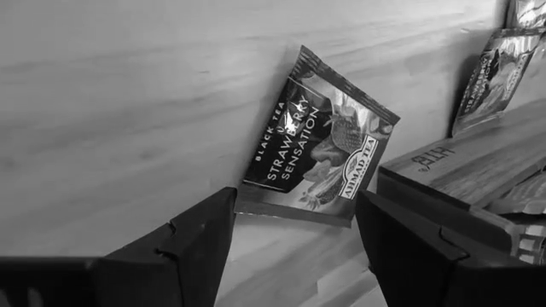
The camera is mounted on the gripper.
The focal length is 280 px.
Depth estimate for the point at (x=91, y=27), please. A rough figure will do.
5 centimetres
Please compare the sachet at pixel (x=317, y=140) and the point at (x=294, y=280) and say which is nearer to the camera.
the sachet at pixel (x=317, y=140)
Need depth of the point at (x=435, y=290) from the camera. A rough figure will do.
6 centimetres
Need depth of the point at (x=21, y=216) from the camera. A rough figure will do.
6 centimetres
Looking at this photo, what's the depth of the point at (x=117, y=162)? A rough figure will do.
7 centimetres
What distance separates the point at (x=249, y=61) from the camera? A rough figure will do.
7 centimetres
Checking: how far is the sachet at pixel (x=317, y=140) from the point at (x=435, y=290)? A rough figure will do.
5 centimetres
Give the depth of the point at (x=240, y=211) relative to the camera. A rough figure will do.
9 centimetres
